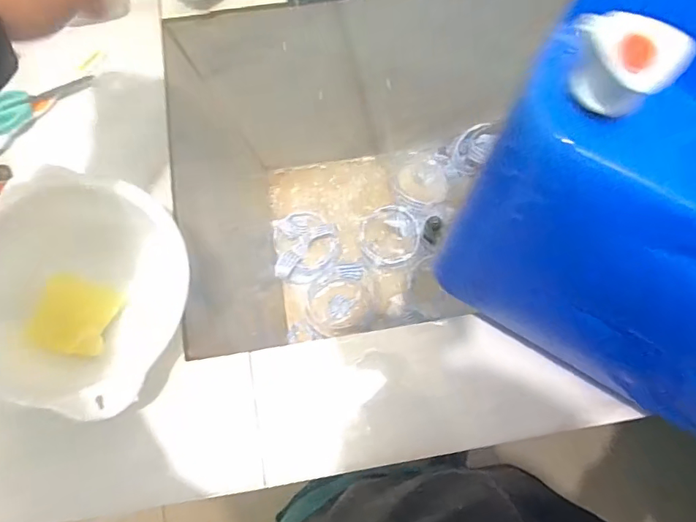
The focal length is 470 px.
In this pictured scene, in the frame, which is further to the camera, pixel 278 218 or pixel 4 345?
pixel 278 218

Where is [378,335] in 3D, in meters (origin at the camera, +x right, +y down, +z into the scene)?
(0.032, 0.078, 0.488)

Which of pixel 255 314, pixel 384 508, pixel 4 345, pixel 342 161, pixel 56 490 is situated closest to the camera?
pixel 384 508

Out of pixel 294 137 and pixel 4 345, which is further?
pixel 294 137

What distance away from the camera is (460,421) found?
1.583 ft

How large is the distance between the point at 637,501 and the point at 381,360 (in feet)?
3.379

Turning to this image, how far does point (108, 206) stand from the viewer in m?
0.500

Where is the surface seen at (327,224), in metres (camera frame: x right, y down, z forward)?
(-0.038, -0.070, 0.904)

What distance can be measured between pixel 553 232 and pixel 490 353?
204mm

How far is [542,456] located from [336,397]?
3.284 ft

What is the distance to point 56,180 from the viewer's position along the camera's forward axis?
0.471 meters

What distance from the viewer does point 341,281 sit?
897mm

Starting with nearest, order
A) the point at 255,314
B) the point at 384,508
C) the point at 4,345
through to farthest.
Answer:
the point at 384,508 < the point at 4,345 < the point at 255,314

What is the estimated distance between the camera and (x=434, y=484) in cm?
37.7

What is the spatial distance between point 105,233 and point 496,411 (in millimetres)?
443

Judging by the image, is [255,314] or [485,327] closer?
[485,327]

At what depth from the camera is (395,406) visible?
0.476 m

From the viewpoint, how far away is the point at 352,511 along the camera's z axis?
0.364m

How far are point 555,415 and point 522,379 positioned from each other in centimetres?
4.7

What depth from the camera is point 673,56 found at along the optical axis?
0.633 ft

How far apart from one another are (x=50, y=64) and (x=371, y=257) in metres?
0.564

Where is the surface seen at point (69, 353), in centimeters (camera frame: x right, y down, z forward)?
(-26.9, 9.0, 47.0)

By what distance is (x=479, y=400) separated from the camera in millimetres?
481
